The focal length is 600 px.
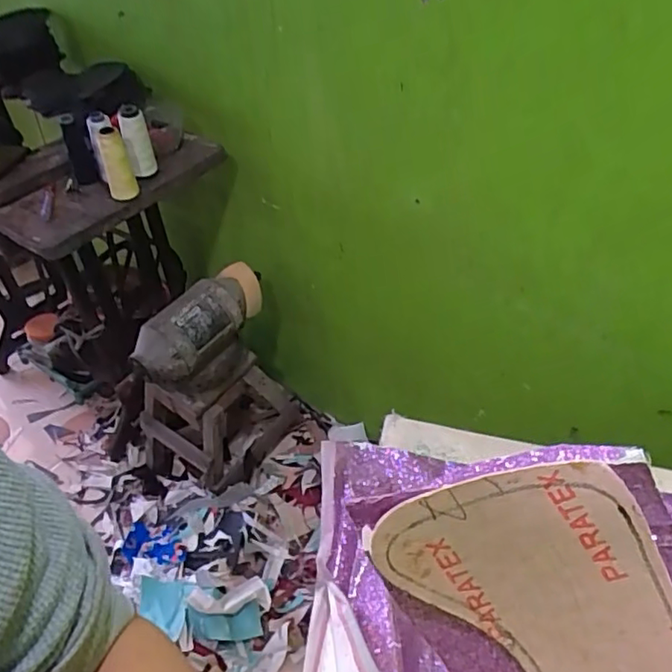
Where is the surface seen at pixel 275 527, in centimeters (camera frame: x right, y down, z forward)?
(-13.5, 42.7, 132.7)

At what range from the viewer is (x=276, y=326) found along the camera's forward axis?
1.546m

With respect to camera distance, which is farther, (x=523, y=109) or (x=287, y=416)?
(x=287, y=416)

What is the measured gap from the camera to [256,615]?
3.902ft

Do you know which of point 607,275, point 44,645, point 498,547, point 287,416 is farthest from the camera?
point 287,416

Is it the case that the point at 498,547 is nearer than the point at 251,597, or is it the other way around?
the point at 498,547

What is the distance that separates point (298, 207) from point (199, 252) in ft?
1.436

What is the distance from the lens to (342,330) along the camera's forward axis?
4.988ft

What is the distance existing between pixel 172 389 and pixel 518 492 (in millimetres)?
1114

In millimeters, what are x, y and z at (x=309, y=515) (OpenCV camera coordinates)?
(-60, 407, 1354)

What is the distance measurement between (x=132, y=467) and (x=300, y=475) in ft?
1.418

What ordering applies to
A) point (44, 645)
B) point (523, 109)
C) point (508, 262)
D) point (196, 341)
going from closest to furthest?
1. point (44, 645)
2. point (523, 109)
3. point (196, 341)
4. point (508, 262)

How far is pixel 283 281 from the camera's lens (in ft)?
4.696

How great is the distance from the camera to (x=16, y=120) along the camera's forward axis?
1392 mm

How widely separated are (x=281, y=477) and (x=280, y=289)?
1.506 feet

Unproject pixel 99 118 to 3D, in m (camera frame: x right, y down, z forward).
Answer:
(-0.395, -0.362, 0.998)

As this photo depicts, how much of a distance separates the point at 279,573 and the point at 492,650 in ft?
3.856

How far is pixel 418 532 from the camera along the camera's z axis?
17.5 centimetres

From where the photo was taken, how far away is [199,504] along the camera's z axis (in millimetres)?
1407

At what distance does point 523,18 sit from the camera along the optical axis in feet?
2.745

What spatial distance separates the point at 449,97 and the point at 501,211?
1.214 ft

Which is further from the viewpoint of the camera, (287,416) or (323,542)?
(287,416)

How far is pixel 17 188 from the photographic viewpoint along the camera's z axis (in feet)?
3.451
